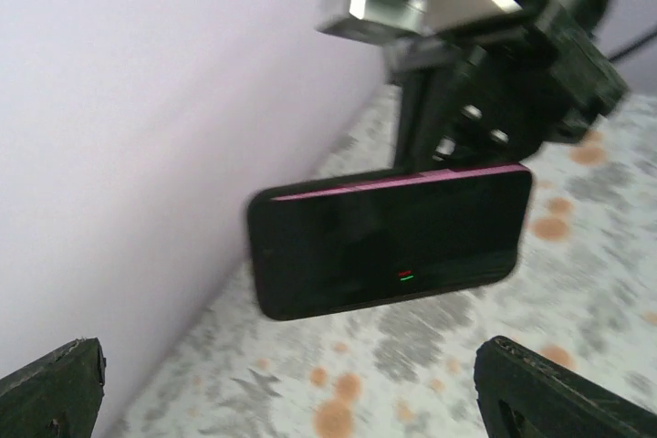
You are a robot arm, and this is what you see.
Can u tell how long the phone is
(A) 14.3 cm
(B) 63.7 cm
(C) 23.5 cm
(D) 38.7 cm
A
